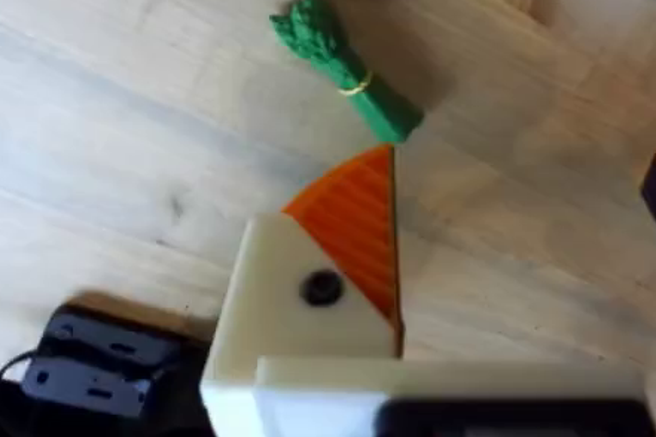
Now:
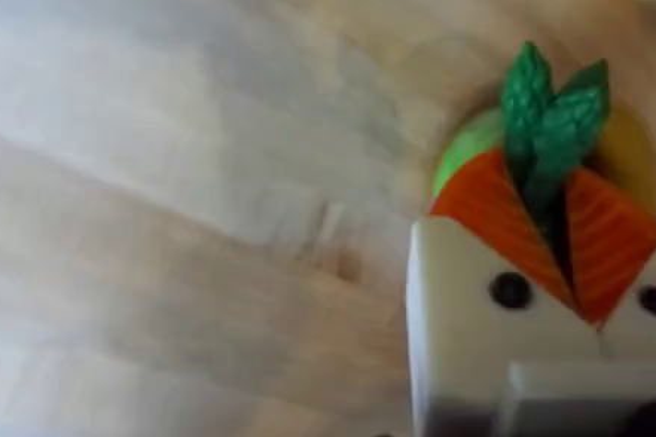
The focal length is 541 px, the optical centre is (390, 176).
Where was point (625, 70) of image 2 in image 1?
out of view
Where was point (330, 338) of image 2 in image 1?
[513, 87]
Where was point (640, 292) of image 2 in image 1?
on the gripper
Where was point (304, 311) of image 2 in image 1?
[488, 50]
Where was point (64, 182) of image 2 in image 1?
out of view
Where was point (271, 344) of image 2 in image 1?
[450, 82]
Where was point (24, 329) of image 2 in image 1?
[208, 18]
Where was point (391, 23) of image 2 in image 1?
out of view
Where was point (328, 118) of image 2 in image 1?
out of view
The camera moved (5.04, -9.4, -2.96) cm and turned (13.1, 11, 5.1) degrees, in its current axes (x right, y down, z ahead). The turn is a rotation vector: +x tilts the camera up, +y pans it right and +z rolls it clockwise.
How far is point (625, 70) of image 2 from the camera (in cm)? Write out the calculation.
Match in image 1: out of view, so can't triangulate
Estimated depth ≈ 47.5 cm
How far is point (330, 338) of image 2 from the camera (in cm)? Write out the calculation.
Match in image 1: (513, 87)
Lens distortion: small
Without the rotation = (513, 87) rotated by (-13.1, -11, -5.1) degrees = (403, 207)
Shift in y = 207 - 338 = -131 px
Pixels from centre = 207 - 176 = 31 px
Depth = (focal length · move down - pixels from centre · move ahead) / shift = (541 · (-9.4) - 31 · (-2.96)) / (-131) = (-5085.4 - (-91.76)) / (-131) = -4993.64 / (-131) = 38.1 cm
